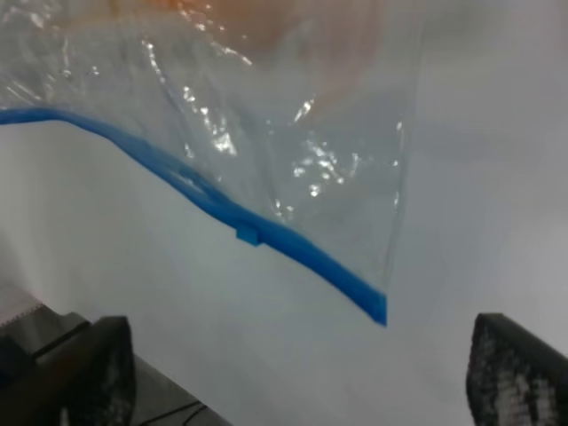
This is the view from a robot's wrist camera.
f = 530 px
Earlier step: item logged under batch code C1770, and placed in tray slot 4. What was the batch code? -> The batch code was C1770.
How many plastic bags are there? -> One
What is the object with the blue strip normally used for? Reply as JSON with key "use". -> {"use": "storing items in a sealed bag"}
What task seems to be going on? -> Opening or closing a zip bag
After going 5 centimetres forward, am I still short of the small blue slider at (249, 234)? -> yes
